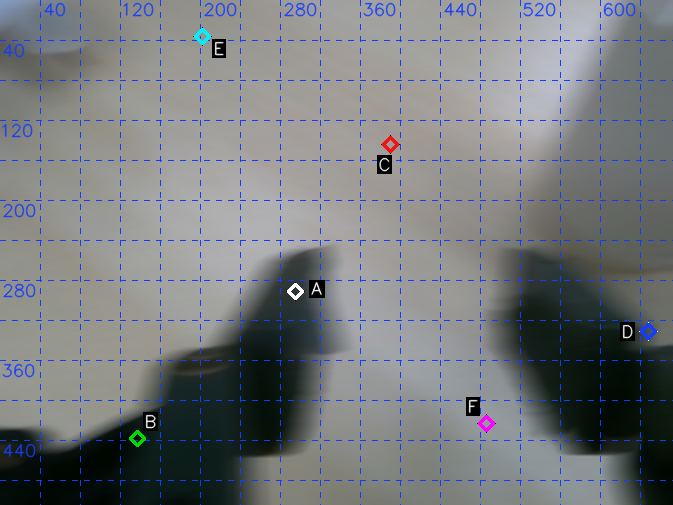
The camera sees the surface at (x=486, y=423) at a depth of 15 centimeters.
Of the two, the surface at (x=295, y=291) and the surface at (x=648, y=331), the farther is the surface at (x=648, y=331).
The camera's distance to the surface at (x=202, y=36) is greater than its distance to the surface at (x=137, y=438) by 18 centimeters.
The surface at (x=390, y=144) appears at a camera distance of 21 centimeters.
